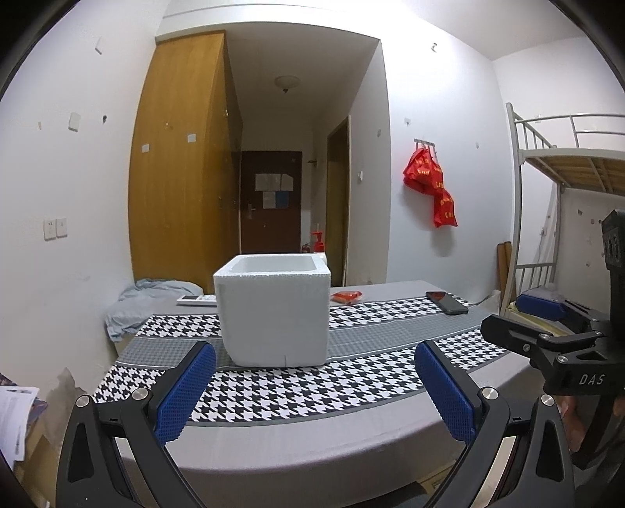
What's the white foam box's width? [cm] Roughly is fine. Answer in JSON.
Answer:
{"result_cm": 17}
Say the depth of the small red packet at 343,297. [cm] Roughly is fine. Answer in JSON.
Answer:
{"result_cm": 67}
Along the viewing direction, how far away is the white foam box? [cm] Roughly is fine. Answer in JSON.
Answer:
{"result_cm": 35}
How far apart, point to point, are the white foam box at 272,299 and the dark phone at 450,306? [cm] Roughly is fine. Answer in JSON.
Answer:
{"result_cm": 52}
